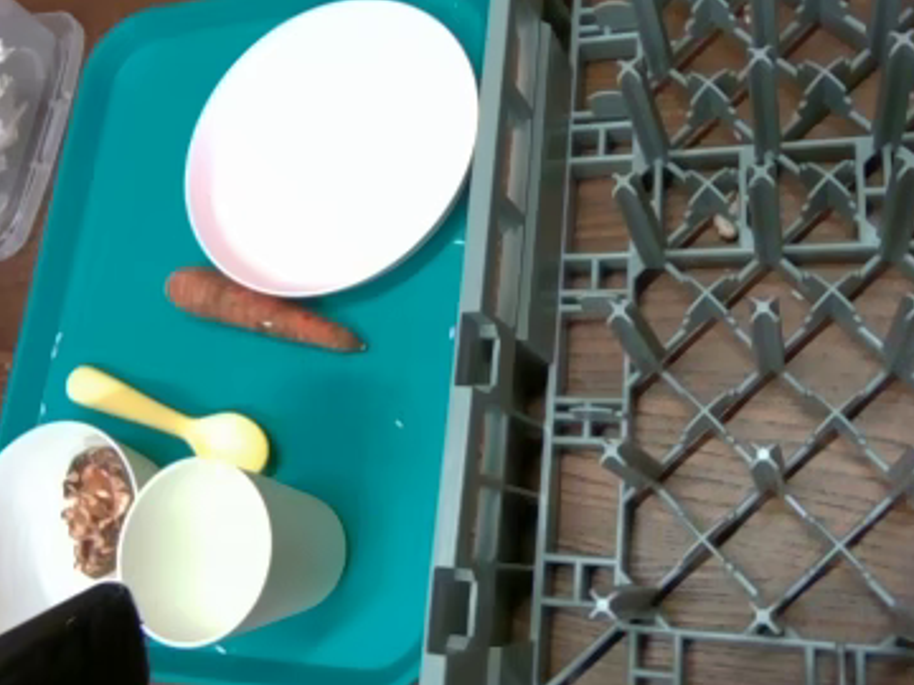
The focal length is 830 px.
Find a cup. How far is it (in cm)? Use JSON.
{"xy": [232, 546], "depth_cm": 34.5}
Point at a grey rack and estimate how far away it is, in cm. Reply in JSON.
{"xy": [905, 128], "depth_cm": 35.5}
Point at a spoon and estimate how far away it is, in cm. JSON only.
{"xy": [222, 435], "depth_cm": 43.8}
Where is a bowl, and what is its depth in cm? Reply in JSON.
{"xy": [19, 574], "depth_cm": 44.0}
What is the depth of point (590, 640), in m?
0.357
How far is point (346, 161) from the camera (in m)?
0.478
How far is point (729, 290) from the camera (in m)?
0.379
